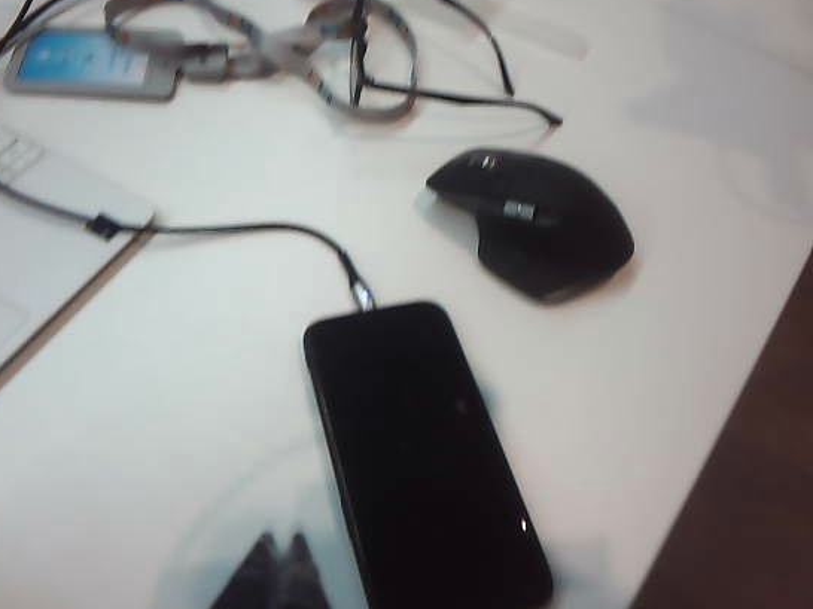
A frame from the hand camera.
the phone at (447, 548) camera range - 11.9in
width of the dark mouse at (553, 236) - 2.9in
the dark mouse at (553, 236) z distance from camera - 14.5in
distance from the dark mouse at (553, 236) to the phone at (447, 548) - 6.8in
